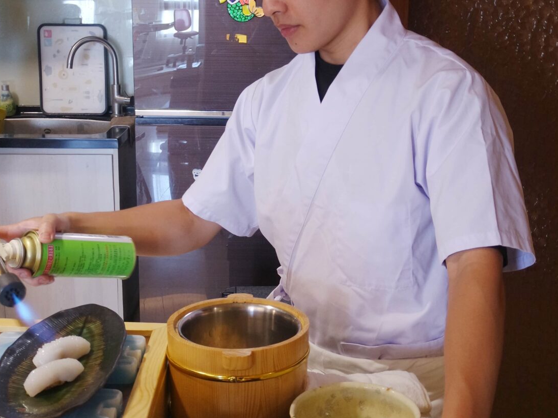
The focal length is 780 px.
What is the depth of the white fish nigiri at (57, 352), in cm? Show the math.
Edge pixels: (33, 358), (90, 347)
Real span ≈ 7.1 cm
Apparent span = √((90 - 33)² + (358 - 347)²) = 58 px
Distance from the camera = focal length · real span / apparent span = 780 · 7.1 / 58 = 95.5 cm
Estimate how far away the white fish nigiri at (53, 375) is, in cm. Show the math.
Edge pixels: (23, 387), (81, 363)
Real span ≈ 7.1 cm
Apparent span = √((81 - 23)² + (387 - 363)²) = 63 px
Distance from the camera = focal length · real span / apparent span = 780 · 7.1 / 63 = 87.9 cm
